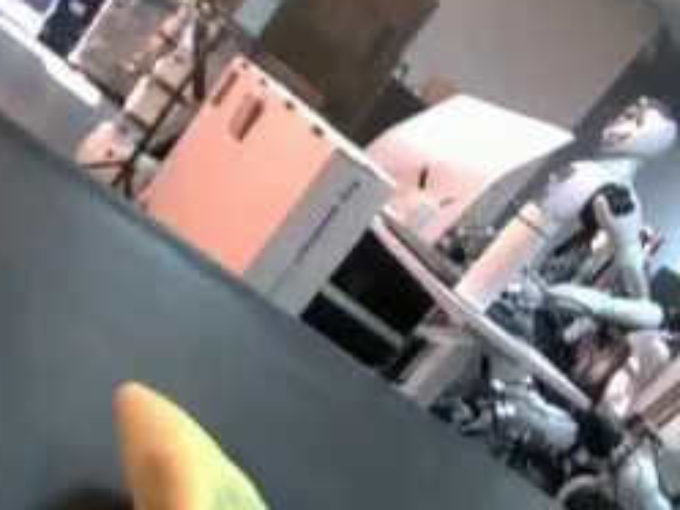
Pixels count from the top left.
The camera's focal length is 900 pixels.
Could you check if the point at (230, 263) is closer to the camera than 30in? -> No
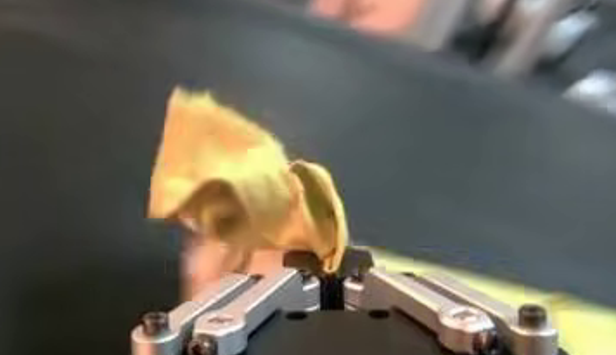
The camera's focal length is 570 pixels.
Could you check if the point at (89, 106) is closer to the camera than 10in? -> No
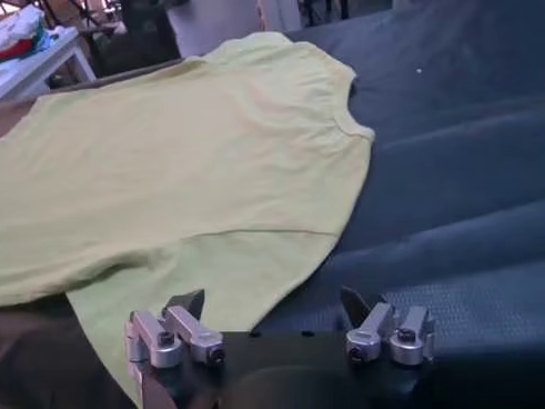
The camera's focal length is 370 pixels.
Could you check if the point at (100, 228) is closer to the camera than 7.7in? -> No
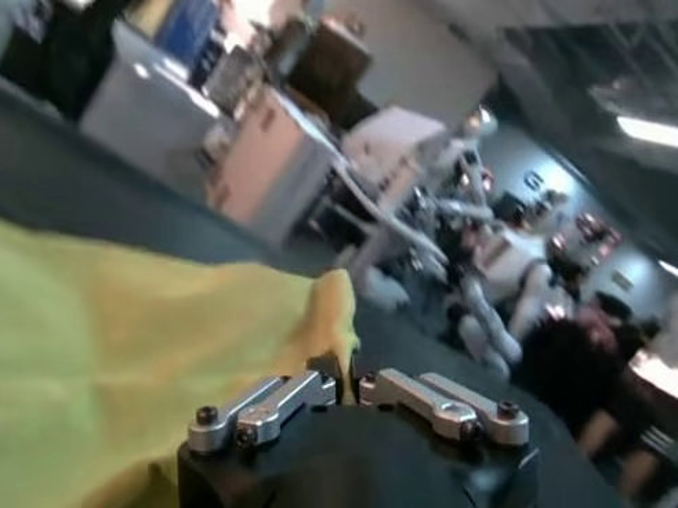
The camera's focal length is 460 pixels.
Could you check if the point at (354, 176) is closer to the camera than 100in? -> Yes
